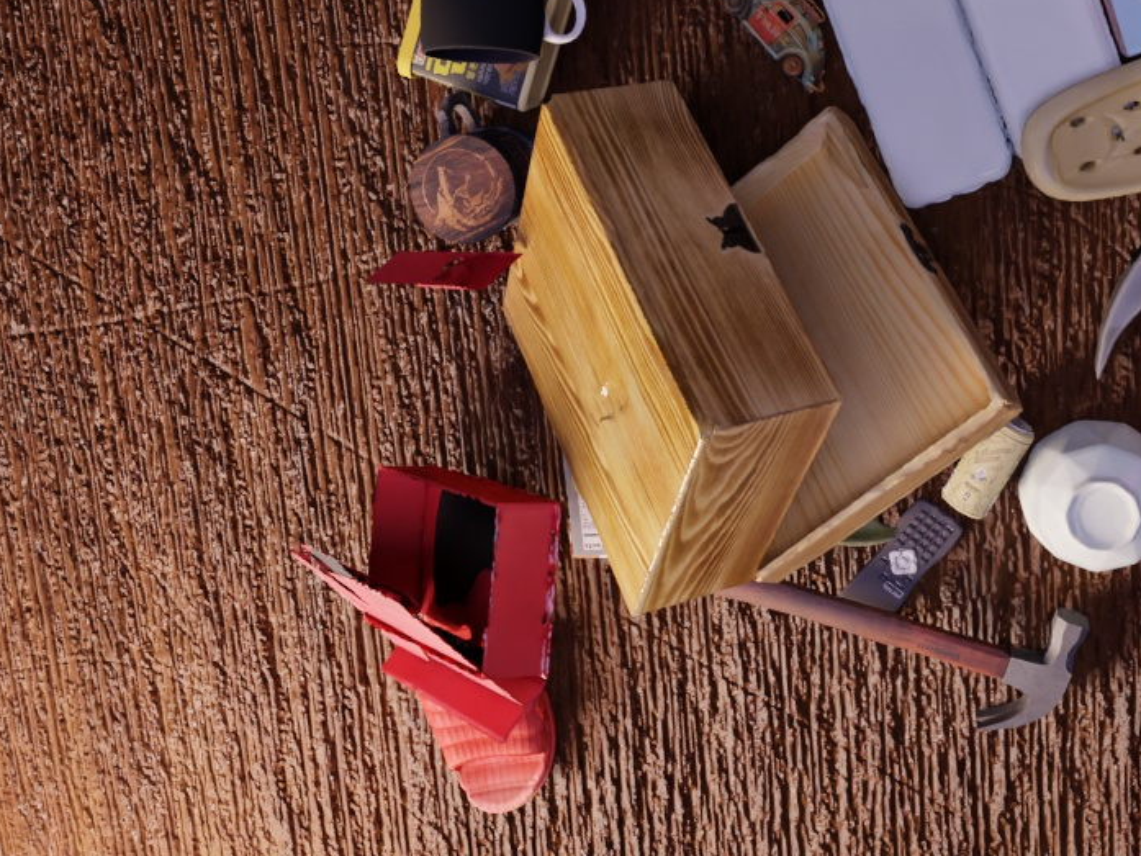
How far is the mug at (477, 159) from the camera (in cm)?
113.9
